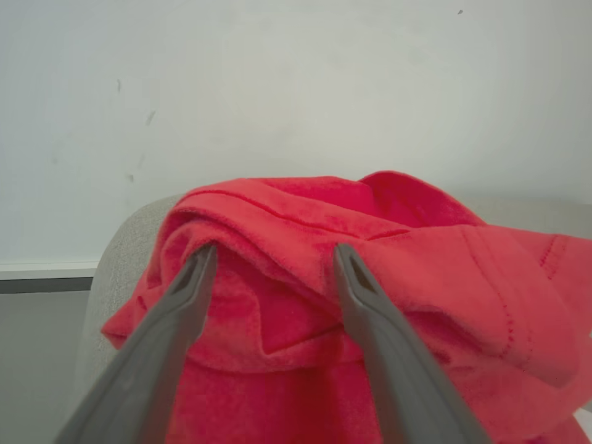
**In this image, is the point at (44, 235) over 1000 mm away from the camera? True or false?**
False.

**What depth would a depth sensor at the camera report for the point at (469, 78)? Answer in a sentence.**
That's 416 mm.

**I want to know how far the point at (282, 113) is from the camera. Tell me briefly.**
About 394 mm.

